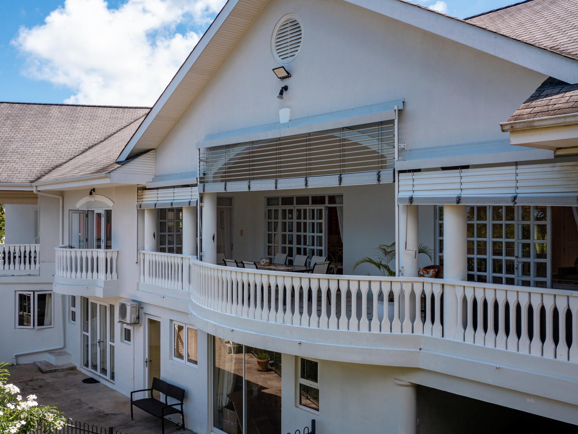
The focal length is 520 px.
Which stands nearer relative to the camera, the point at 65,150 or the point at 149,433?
the point at 149,433

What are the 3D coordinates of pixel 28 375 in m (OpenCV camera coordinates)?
(-8.61, 5.23, 16.89)

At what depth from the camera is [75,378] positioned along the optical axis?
16919 mm

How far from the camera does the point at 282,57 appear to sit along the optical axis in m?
10.5

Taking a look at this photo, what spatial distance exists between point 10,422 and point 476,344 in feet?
20.6

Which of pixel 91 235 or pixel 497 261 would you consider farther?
pixel 91 235

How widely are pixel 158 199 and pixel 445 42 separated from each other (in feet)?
28.2

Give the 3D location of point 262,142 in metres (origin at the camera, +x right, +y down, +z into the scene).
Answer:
(-0.55, -1.57, 10.87)

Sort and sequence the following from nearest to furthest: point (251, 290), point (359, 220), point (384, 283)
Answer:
point (384, 283)
point (251, 290)
point (359, 220)

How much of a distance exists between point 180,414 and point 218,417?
1.54 m

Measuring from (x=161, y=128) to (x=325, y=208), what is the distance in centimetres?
475

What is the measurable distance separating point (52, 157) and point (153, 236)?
731cm

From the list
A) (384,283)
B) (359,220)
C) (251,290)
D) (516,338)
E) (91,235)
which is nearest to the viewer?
(516,338)

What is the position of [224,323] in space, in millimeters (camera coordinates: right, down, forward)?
(-1239, 2031, 9838)

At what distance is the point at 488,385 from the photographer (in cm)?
708

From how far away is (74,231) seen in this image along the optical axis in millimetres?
17570

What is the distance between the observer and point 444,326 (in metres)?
7.52

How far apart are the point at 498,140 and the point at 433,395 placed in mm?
4396

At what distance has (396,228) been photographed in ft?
27.1

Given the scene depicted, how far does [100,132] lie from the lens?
20.9 m

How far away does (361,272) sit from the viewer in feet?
39.8

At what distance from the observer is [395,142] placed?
331 inches

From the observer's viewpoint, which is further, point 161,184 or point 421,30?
point 161,184
